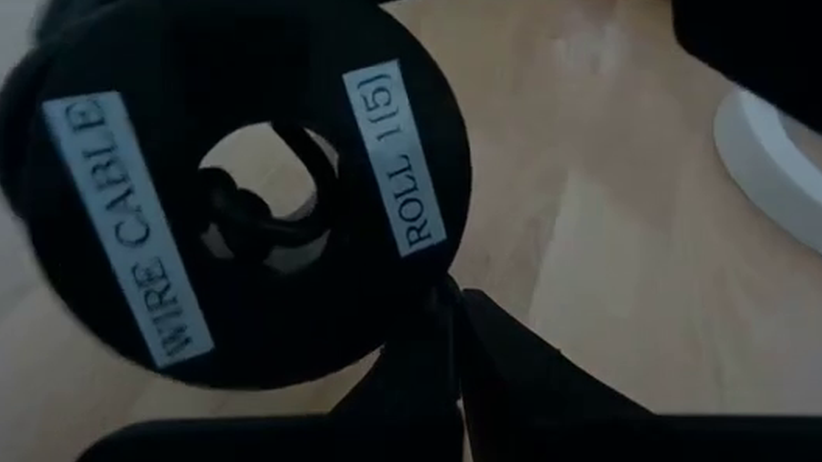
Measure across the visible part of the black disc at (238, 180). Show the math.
Real size ≈ 7.2 cm
Edge pixels: (46, 276), (443, 78)
Size in pixels = sqrt((443 - 46)^2 + (276 - 78)^2) = 444 px
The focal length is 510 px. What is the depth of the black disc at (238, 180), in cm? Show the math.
Depth = focal length * real size / size in pixels = 510 * 7.2 / 444 = 8.3 cm
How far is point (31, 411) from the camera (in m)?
0.142
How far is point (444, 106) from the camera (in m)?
0.093
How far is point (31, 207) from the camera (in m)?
0.074
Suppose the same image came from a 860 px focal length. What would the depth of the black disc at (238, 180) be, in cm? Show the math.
Depth = focal length * real size / size in pixels = 860 * 7.2 / 444 = 13.9 cm
